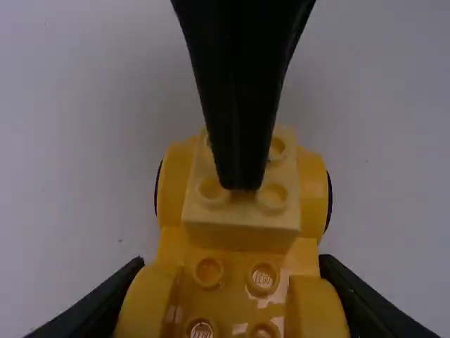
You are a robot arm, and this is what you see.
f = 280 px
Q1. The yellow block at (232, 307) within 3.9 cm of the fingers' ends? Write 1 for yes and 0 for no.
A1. 1

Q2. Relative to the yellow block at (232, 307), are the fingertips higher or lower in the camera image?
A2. higher

